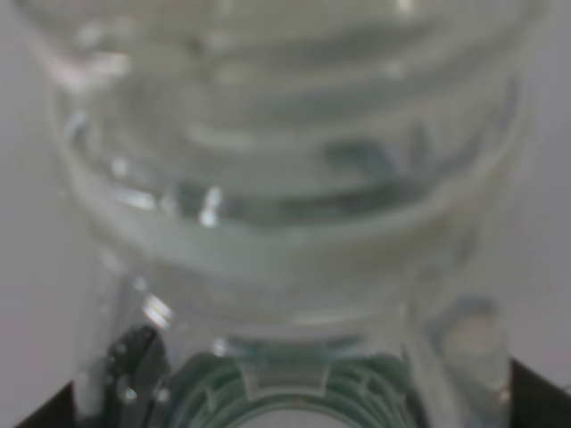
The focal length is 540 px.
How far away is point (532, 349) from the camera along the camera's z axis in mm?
233

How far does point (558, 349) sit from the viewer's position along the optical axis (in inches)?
9.19
